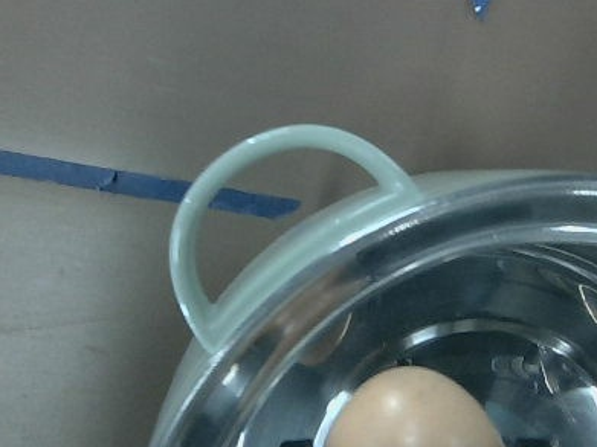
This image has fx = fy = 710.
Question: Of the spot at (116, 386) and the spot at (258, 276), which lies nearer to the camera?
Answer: It looks like the spot at (258, 276) is nearer.

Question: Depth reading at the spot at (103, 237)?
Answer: Somewhere near 298 mm.

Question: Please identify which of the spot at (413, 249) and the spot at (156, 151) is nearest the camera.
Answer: Closer: the spot at (413, 249)

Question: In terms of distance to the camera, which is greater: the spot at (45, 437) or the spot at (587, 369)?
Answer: The spot at (45, 437) lies farther out.

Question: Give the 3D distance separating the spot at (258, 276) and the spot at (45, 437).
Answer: It comes to 164 mm.

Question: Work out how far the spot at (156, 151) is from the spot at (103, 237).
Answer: ~41 mm

